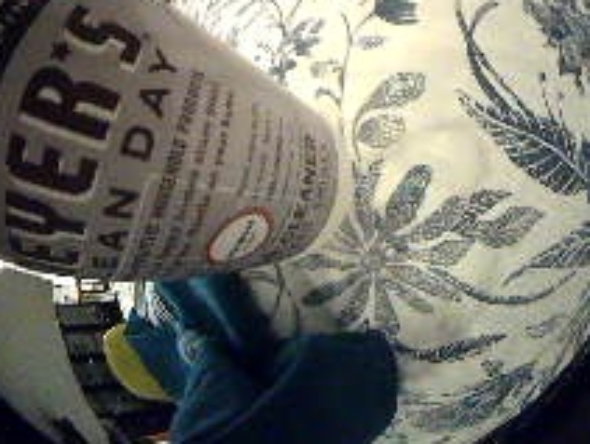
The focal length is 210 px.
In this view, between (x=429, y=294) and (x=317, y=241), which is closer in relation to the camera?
(x=429, y=294)

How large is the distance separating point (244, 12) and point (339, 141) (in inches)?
7.12

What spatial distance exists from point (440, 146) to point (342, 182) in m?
0.055

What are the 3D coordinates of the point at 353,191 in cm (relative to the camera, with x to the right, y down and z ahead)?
(3.2, -1.6, 11.6)

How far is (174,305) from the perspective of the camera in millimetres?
219

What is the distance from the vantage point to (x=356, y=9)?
0.087m

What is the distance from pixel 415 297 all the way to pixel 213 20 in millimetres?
332

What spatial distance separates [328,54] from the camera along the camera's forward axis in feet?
0.347

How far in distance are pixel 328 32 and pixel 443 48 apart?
3.05 inches

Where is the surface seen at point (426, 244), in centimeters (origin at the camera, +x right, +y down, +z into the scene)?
(6.4, 1.6, 10.1)

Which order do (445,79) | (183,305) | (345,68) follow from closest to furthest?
(445,79)
(345,68)
(183,305)

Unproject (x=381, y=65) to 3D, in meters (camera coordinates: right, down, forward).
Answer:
(0.053, -0.082, 0.092)

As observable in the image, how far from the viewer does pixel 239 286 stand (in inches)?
6.84

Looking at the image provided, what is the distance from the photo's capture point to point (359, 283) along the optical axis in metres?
0.124

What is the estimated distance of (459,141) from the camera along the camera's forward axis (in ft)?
0.271

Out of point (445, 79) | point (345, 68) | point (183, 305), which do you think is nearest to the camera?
point (445, 79)

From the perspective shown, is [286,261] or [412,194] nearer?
[412,194]

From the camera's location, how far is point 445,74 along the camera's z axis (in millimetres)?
76

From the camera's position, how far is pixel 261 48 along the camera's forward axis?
13.3 cm

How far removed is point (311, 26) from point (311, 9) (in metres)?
0.018

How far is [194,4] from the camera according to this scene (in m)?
0.192

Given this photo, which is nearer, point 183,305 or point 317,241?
point 317,241

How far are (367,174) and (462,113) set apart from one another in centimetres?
5.9
